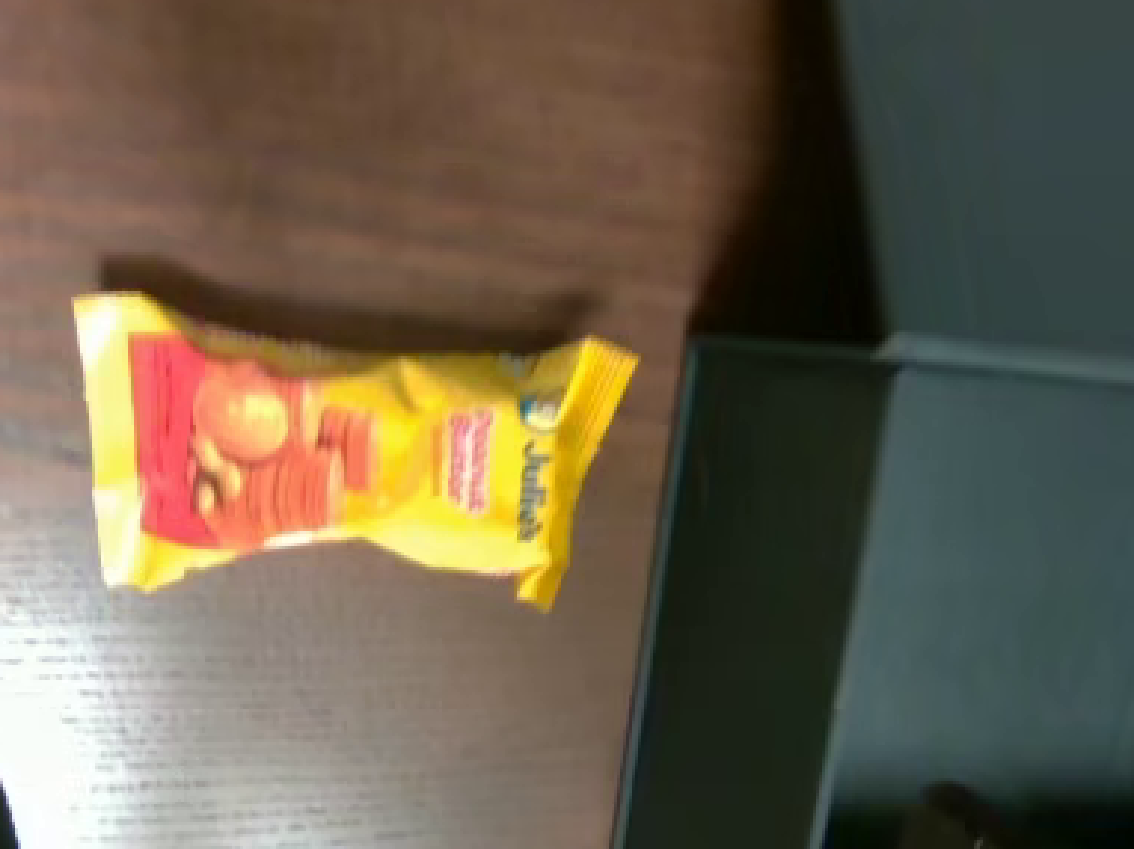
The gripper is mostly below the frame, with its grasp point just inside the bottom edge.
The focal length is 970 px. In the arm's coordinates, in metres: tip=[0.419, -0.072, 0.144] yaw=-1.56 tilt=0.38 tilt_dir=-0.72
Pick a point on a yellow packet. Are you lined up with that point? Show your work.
Yellow packet: at (274, 443)
Spot straight below the gripper: (300, 542)
Gap right in the image ~ -0.006 m
Gap up in the image ~ 0.021 m
Image right, in the arm's axes = (cos(yaw), sin(yaw)) = (cos(-1.56), sin(-1.56)) = (0.011, -1.000)
Image up, in the arm's axes = (-sin(yaw), cos(yaw)) = (1.000, 0.011)
Move = gap right * image right + gap up * image up = -0.006 * (0.011, -1.000) + 0.021 * (1.000, 0.011) = (0.021, 0.006) m
Goal = tip + move = (0.419, -0.072) + (0.021, 0.006) = (0.440, -0.066) m
Distance to move = sqrt(0.021**2 + 0.006**2) = 0.022 m
Lined up (within 0.02 m)? 0.022 >= 0.02, so no
